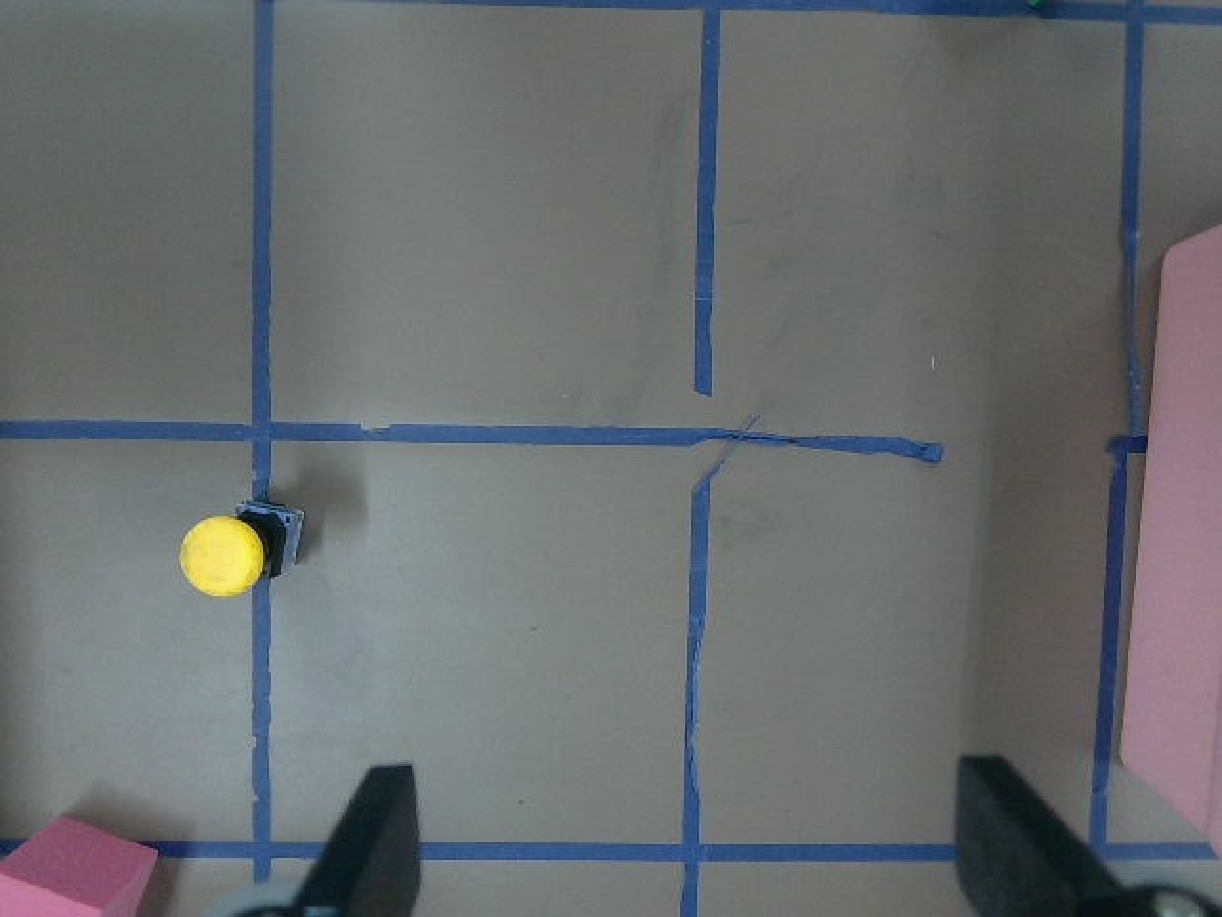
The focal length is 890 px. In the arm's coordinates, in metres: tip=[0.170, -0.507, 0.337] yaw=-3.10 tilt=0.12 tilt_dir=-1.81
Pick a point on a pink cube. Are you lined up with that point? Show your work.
Pink cube: pixel (73, 870)
Where the gripper would land: (624, 571)
Error right in the image: about -0.290 m
Error up in the image: about -0.146 m
Image right, in the arm's axes = (cos(yaw), sin(yaw)) = (cos(-3.10), sin(-3.10)) = (-0.999, -0.042)
Image up, in the arm's axes = (-sin(yaw), cos(yaw)) = (0.042, -0.999)
Move = error right * image right + error up * image up = -0.290 * (-0.999, -0.042) + (-0.146) * (0.042, -0.999) = (0.284, 0.158) m
Goal = tip + move = (0.170, -0.507) + (0.284, 0.158) = (0.454, -0.349) m
Distance to move = sqrt(0.284^2 + 0.158^2) = 0.325 m
Lined up (within 0.02 m)? 0.325 >= 0.02, so no
